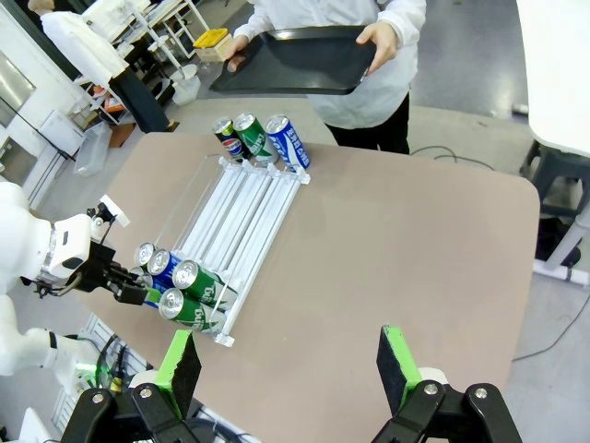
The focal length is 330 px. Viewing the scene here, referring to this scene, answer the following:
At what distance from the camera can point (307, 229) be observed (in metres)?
0.647

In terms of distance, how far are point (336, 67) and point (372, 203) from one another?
260 millimetres

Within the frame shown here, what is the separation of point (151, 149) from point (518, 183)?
1.030 metres

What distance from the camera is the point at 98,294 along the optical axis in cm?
80.5

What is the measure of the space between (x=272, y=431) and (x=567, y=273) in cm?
134.9

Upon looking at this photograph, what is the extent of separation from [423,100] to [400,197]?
5.052 ft

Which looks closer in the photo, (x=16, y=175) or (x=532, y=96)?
(x=532, y=96)

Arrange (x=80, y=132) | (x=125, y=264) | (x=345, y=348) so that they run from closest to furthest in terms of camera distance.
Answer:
1. (x=345, y=348)
2. (x=125, y=264)
3. (x=80, y=132)

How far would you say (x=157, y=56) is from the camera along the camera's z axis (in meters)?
2.908

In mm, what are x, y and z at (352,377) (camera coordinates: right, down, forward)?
(89, 233, 491)

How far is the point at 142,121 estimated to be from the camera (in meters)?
2.407

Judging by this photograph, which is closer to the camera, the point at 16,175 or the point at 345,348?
the point at 345,348

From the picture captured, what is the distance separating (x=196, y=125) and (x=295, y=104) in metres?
0.876

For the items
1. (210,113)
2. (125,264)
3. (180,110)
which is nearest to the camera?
(125,264)

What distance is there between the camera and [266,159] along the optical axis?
29.32 inches

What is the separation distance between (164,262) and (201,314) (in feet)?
0.367

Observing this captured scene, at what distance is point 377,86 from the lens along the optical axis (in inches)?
29.79

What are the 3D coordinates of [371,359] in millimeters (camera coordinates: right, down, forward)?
(120, 203, 493)

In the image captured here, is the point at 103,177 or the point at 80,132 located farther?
the point at 80,132

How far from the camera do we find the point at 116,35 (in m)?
2.319

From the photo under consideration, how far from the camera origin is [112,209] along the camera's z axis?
1.443 feet

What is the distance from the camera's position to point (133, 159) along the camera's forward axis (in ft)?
3.416

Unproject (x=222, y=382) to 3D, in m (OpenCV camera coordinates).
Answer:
(-0.135, 0.279, 0.565)
